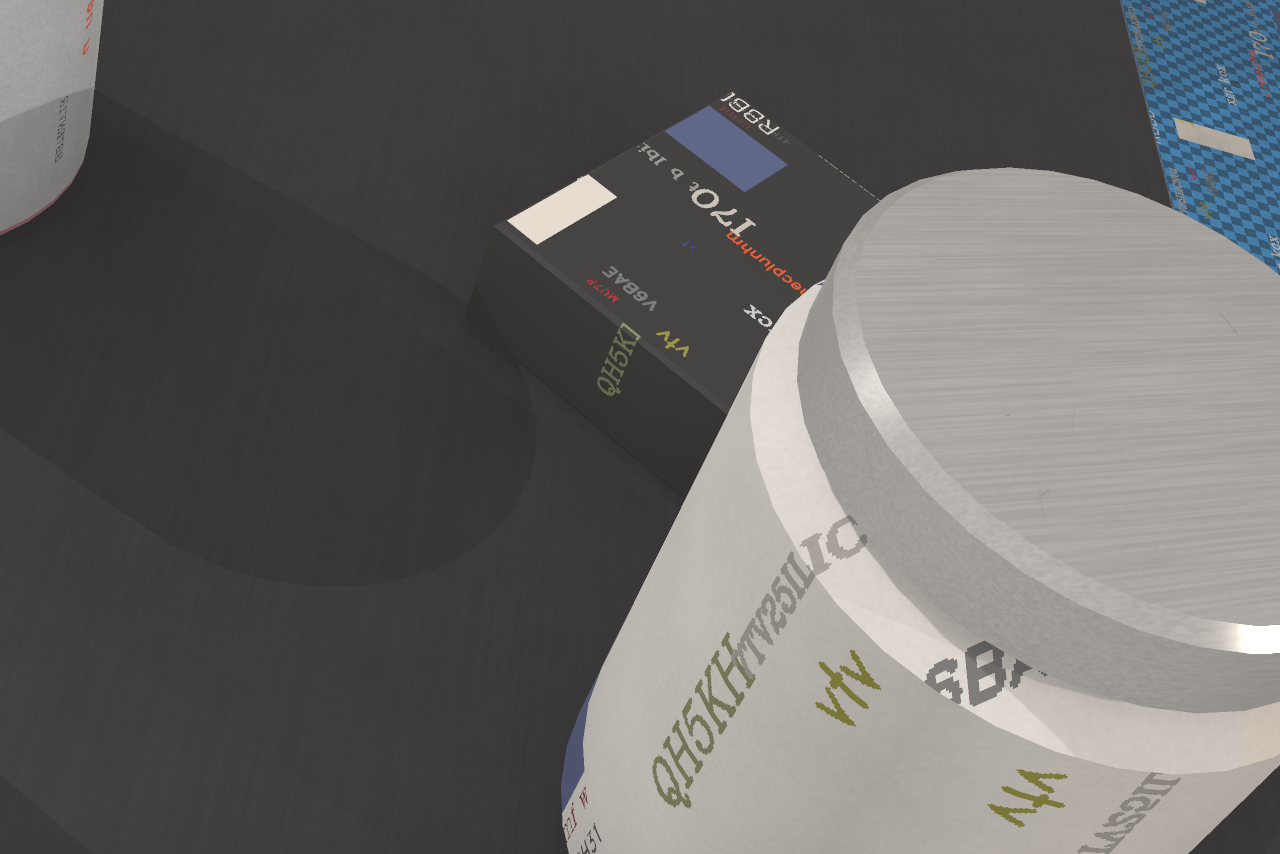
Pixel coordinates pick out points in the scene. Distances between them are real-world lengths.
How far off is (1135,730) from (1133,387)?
0.038 metres

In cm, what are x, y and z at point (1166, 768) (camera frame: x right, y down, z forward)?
(5.6, 3.6, 19.3)

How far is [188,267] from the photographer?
32.5 cm

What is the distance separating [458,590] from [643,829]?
2.70 inches

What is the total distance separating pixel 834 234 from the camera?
1.141 feet

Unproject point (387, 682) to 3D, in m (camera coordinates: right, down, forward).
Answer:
(-0.039, 0.039, 0.279)

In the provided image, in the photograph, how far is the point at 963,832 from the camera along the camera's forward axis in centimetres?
20.3

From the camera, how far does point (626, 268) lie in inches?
12.72

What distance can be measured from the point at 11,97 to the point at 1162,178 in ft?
0.901

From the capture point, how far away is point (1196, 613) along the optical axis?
18.1 centimetres

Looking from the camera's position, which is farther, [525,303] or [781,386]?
[525,303]

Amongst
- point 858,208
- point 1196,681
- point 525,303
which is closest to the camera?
point 1196,681

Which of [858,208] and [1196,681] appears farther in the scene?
[858,208]

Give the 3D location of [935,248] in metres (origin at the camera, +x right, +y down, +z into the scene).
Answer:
(0.034, -0.021, 0.209)

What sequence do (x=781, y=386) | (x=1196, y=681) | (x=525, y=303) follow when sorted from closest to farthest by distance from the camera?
1. (x=1196, y=681)
2. (x=781, y=386)
3. (x=525, y=303)

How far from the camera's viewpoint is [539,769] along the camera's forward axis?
10.90 inches

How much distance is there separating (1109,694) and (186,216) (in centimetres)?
20.7

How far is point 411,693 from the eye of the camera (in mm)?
279

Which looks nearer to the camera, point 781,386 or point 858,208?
point 781,386

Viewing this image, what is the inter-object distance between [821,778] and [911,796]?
0.037 feet

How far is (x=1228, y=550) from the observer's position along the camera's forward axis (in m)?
0.189

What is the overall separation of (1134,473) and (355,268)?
0.182 metres

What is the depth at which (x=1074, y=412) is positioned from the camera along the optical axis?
197 millimetres
